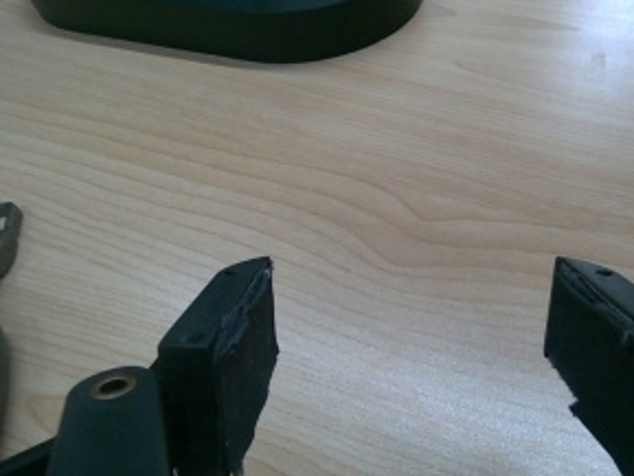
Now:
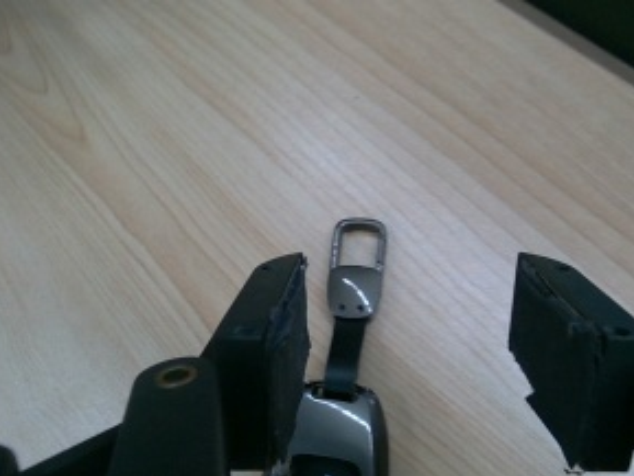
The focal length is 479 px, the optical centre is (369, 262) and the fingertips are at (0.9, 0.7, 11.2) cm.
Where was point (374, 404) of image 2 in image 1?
out of view
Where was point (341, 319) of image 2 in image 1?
out of view
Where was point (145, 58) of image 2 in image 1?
out of view
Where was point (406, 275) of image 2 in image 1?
[41, 233]
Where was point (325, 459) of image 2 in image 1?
out of view
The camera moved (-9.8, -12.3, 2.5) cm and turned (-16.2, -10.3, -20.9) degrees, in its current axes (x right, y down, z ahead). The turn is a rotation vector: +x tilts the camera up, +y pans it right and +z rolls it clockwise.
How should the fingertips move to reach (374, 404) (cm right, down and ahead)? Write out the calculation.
Same point in image 1: out of view, so can't triangulate
Depth by eye ≈ 15.8 cm
Right of the camera = (x - centre x) * depth / focal length = (374 - 369) * 15.8 / 479 = 0.2 cm
Down from the camera = (y - centre y) * depth / focal length = (404 - 262) * 15.8 / 479 = 4.7 cm
Offset = (right, down, depth) - fingertips = (0.2, 4.7, 15.8) - (0.9, 0.7, 11.2) = (-0.7, 4.0, 4.6) cm
Between the fingers? no
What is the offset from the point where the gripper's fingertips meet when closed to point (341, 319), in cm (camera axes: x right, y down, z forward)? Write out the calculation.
Same point in image 1: out of view, so can't triangulate
Depth by eye ≈ 17.5 cm
Right of the camera = (x - centre x) * depth / focal length = (341 - 369) * 17.5 / 479 = -1.0 cm
Down from the camera = (y - centre y) * depth / focal length = (319 - 262) * 17.5 / 479 = 2.1 cm
Offset = (right, down, depth) - fingertips = (-1.0, 2.1, 17.5) - (0.9, 0.7, 11.2) = (-1.9, 1.4, 6.3) cm
Between the fingers? no
